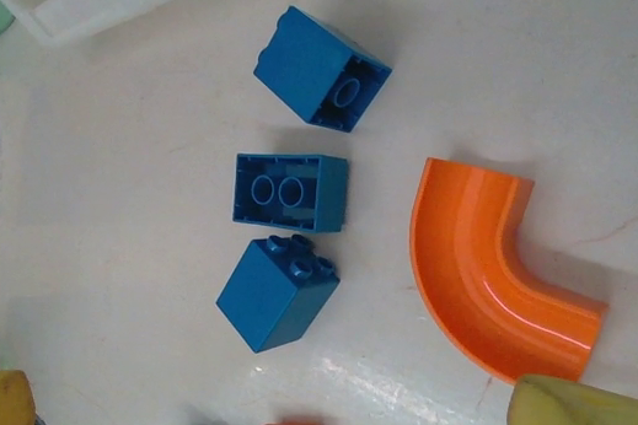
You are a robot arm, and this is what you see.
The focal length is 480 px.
**Question:** How long would the blue lego at (320, 73) be if I held it up to a ruler?
**Answer:** Physically, the blue lego at (320, 73) is about 48 millimeters in length.

**Question:** How far do you reckon the orange arch at (519, 324) is from the blue lego at (320, 73)?
**Answer:** In the real scene, the orange arch at (519, 324) and the blue lego at (320, 73) are separated by 113 millimeters, point to point.

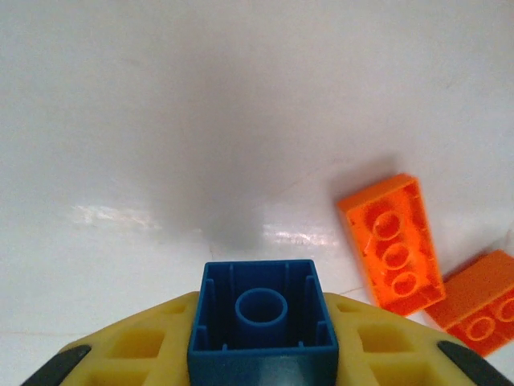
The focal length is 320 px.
**Question:** How far do you reckon the long red-orange lego at (384, 216) is from the blue lego at (263, 331)?
**Answer:** In the real scene, the long red-orange lego at (384, 216) and the blue lego at (263, 331) are separated by 76 millimeters, point to point.

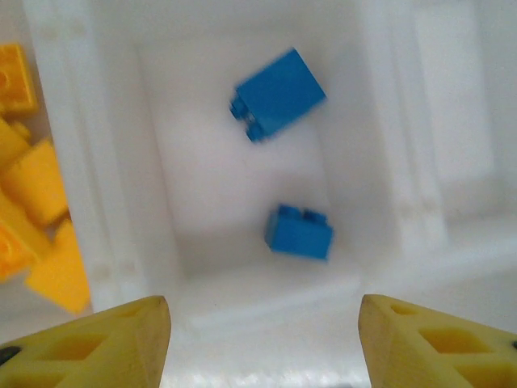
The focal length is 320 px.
**Question:** How far do you reckon the small blue four-stud plastic brick at (284, 90) is from the yellow-orange brick at (58, 278)?
**Answer:** In the real scene, the small blue four-stud plastic brick at (284, 90) and the yellow-orange brick at (58, 278) are separated by 146 millimeters, point to point.

